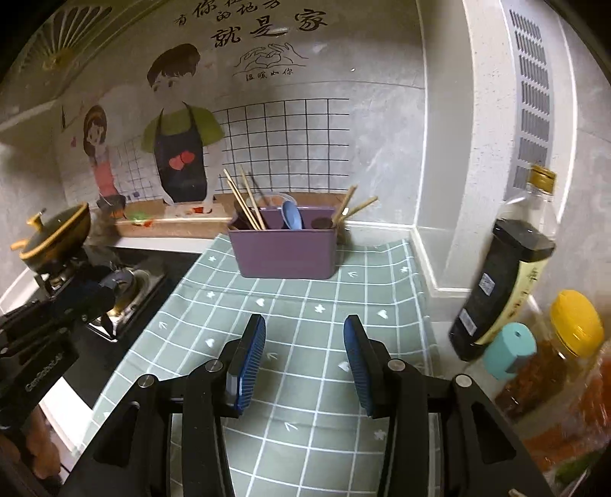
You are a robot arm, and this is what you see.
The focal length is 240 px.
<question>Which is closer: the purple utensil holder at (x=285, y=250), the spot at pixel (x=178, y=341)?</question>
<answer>the spot at pixel (x=178, y=341)</answer>
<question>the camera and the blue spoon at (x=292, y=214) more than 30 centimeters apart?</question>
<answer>yep</answer>
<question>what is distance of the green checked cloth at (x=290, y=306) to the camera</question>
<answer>about 37.7 centimeters</answer>
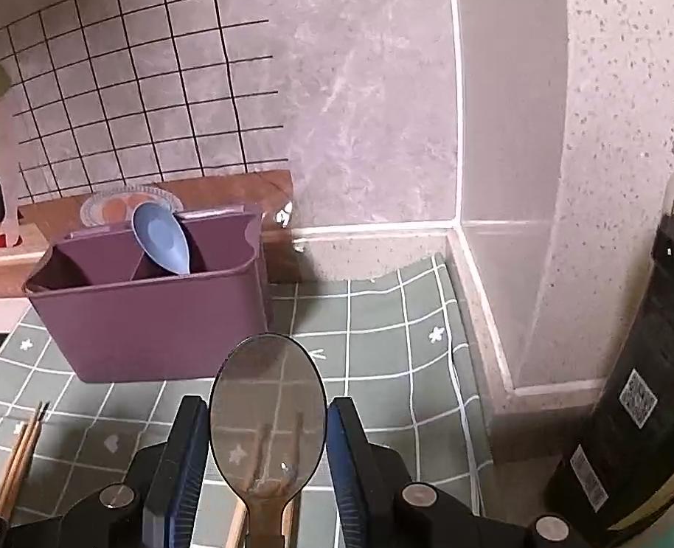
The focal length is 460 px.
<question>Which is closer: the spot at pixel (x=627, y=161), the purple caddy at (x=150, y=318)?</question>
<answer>the spot at pixel (x=627, y=161)</answer>
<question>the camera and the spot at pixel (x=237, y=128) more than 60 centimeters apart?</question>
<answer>nope</answer>
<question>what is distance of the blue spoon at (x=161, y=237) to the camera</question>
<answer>about 34.1 centimeters</answer>
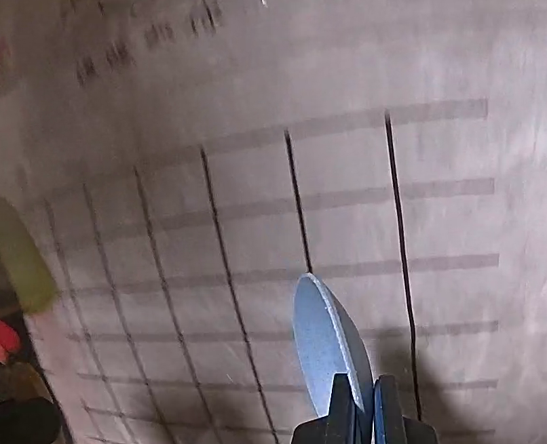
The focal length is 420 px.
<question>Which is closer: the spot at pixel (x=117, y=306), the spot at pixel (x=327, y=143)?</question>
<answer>the spot at pixel (x=327, y=143)</answer>
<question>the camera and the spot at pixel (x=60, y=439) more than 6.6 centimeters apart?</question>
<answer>yep</answer>
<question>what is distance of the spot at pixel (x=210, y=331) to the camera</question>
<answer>about 21.0 centimeters</answer>
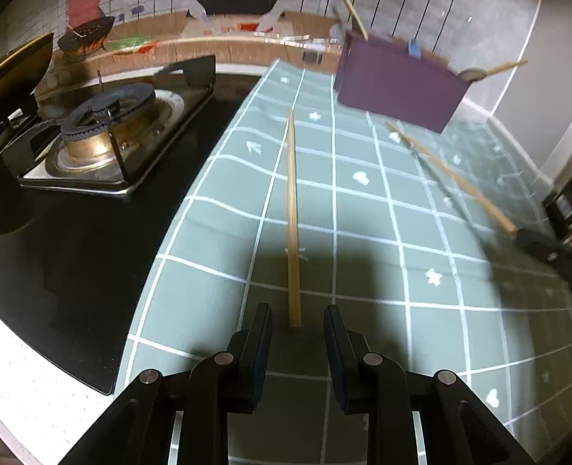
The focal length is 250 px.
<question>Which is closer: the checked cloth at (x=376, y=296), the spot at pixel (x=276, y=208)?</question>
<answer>the checked cloth at (x=376, y=296)</answer>
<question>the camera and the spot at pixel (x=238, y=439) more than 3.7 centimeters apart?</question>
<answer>yep</answer>
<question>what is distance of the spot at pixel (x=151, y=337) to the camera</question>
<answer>about 10.2 centimeters</answer>
